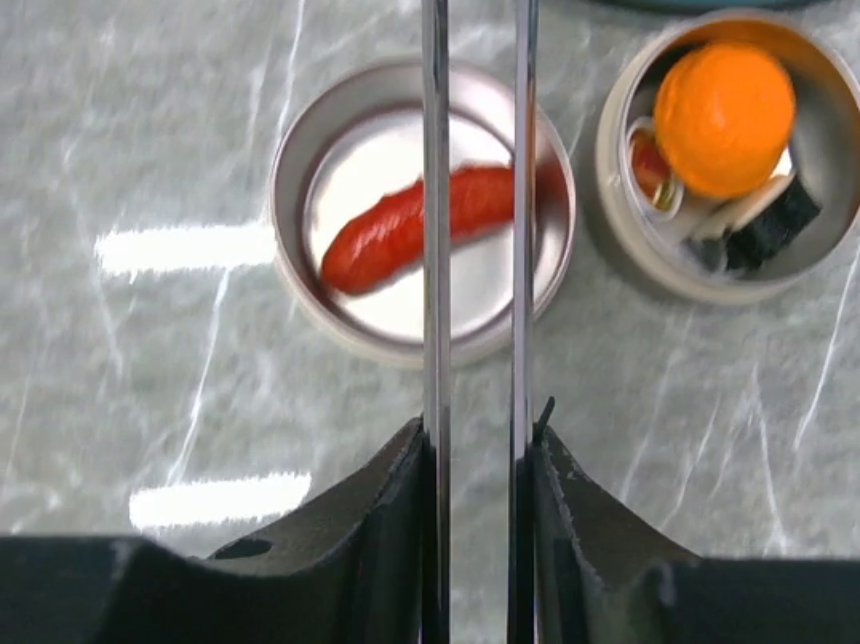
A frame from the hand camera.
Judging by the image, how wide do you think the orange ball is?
5.6 cm
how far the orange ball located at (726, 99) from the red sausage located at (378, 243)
14.7 cm
